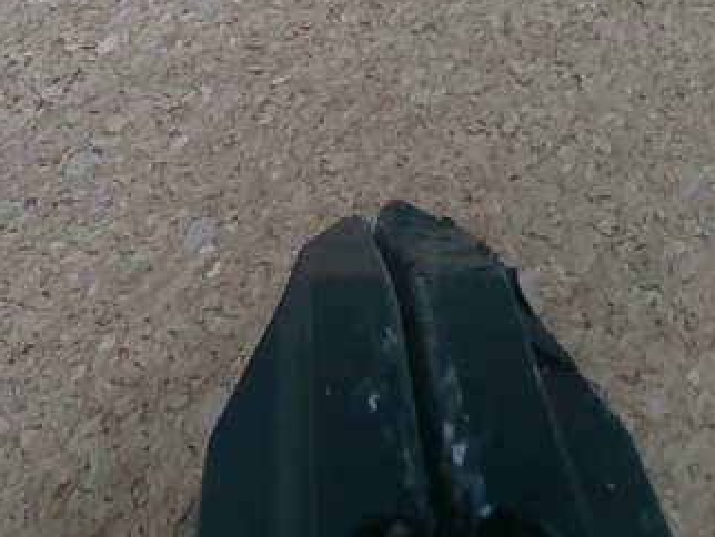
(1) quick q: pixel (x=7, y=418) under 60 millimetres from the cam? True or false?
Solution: False
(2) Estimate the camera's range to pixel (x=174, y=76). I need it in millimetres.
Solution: Roughly 118 millimetres.
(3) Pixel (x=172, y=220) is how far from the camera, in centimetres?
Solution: Depth: 10.6 centimetres.
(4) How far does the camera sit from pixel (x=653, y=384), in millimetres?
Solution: Close to 99 millimetres.
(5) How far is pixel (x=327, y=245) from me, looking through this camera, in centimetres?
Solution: The depth is 9.4 centimetres.
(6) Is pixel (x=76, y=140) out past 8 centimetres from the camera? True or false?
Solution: True
